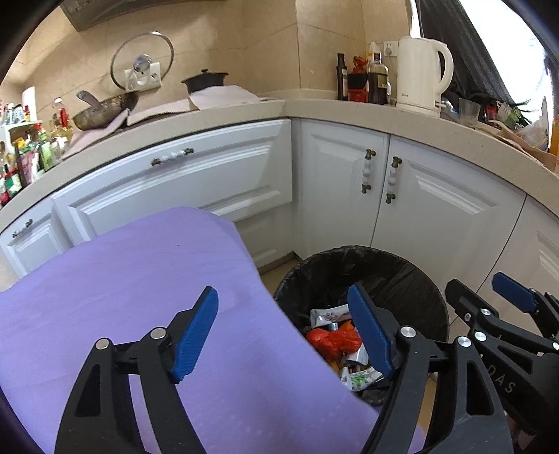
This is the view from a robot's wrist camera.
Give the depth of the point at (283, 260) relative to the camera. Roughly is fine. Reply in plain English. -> Looking through the camera, the point at (283, 260) is about 102 cm away.
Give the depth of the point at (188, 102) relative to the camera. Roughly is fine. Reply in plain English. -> Looking through the camera, the point at (188, 102) is about 54 cm away.
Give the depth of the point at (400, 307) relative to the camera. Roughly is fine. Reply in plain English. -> Looking through the camera, the point at (400, 307) is about 32 cm away.
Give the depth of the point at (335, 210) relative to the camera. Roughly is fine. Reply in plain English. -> Looking through the camera, the point at (335, 210) is about 67 cm away.
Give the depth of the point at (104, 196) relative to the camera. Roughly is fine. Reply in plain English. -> Looking through the camera, the point at (104, 196) is about 42 cm away.
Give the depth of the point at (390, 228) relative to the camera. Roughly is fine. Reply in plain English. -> Looking through the camera, the point at (390, 228) is about 51 cm away.
